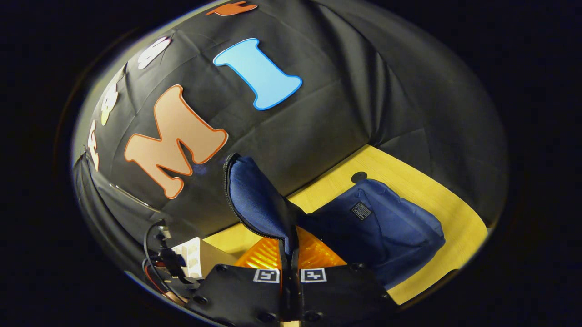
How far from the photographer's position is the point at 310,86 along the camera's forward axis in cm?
36.8

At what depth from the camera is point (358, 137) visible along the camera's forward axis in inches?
19.53

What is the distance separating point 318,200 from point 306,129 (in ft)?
0.864

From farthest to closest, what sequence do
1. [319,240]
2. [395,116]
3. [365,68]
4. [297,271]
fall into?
1. [395,116]
2. [365,68]
3. [319,240]
4. [297,271]

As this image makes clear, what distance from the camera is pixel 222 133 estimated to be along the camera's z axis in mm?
380

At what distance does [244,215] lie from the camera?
109mm

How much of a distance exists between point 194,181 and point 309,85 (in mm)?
519

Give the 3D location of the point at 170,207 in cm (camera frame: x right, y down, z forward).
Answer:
(-52.2, 19.8, 44.6)

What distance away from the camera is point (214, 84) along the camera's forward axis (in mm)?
311

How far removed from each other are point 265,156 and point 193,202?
36.5 centimetres

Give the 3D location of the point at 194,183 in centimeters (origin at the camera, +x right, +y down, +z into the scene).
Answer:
(-33.9, 6.4, 42.7)

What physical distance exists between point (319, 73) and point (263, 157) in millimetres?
350

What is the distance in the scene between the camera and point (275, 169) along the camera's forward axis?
0.473 meters

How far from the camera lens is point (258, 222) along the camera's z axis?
0.107m

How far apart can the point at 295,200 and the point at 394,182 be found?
34.5cm

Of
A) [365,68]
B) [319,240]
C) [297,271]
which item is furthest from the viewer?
[365,68]

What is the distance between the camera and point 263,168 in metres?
0.461

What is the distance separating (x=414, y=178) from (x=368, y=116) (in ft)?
0.987

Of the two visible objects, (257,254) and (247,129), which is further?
(247,129)

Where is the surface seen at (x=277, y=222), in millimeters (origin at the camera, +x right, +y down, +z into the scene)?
(-11, 51, 110)

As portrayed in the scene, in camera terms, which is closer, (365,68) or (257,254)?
(257,254)

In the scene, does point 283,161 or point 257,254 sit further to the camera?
point 283,161

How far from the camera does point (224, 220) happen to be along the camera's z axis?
1.832 ft
